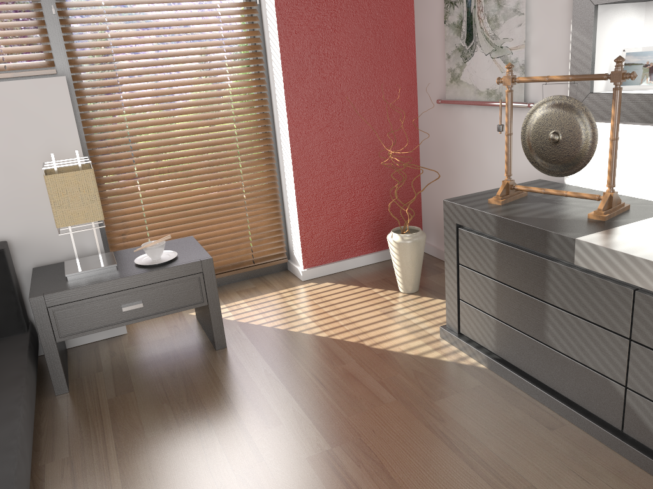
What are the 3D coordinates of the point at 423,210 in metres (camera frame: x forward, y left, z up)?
(3.41, -0.58, 0.21)

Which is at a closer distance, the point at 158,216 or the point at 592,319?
the point at 592,319

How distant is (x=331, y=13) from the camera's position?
2.88 metres

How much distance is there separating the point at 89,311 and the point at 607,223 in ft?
6.21

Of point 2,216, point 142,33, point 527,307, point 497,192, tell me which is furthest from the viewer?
point 142,33

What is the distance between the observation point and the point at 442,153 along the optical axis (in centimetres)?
311

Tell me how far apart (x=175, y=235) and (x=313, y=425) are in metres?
1.49

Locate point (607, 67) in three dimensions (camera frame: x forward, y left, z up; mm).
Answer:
(2152, -1069, 674)

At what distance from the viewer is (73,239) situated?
2.34 meters

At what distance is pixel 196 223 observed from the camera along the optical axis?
305 centimetres

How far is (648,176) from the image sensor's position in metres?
2.02

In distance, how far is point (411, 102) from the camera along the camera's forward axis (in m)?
3.21

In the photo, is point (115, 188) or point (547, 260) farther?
point (115, 188)

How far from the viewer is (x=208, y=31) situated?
9.23ft

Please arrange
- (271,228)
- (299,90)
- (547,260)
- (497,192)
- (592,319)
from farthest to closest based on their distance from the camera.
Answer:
(271,228) > (299,90) > (497,192) > (547,260) > (592,319)

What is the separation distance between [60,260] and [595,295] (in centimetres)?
217

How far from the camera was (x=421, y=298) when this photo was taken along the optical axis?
111 inches

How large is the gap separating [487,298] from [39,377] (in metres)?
1.87

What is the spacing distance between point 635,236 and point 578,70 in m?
0.85

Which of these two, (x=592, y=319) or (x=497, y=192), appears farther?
(x=497, y=192)

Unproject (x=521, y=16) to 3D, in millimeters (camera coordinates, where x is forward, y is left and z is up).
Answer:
(2374, -818, 960)

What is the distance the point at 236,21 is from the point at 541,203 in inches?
69.8

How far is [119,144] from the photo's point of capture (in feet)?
9.09
